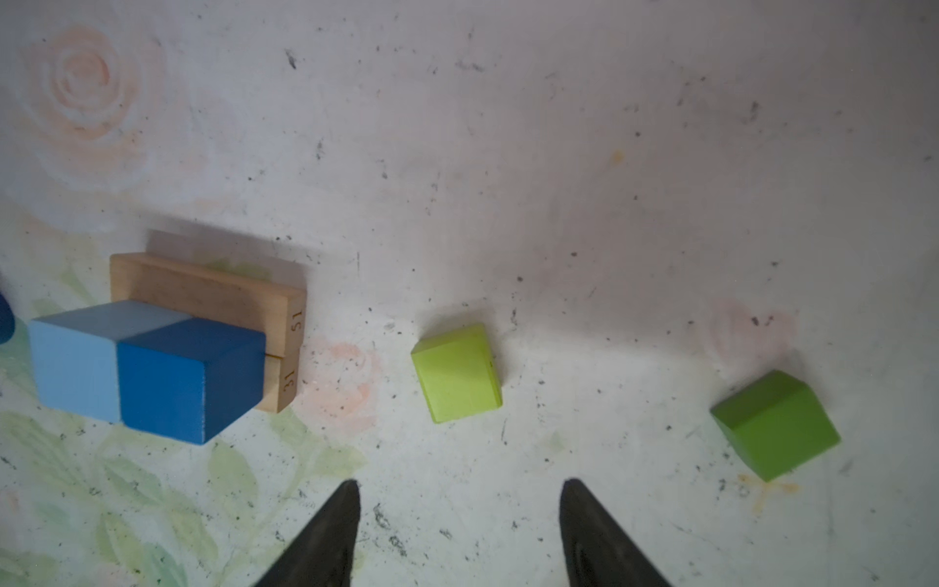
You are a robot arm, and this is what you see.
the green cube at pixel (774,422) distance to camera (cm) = 12.5
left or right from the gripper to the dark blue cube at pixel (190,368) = left
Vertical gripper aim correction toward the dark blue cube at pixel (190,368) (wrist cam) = up
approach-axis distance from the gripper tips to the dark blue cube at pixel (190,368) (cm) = 2.7
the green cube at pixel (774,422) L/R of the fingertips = right
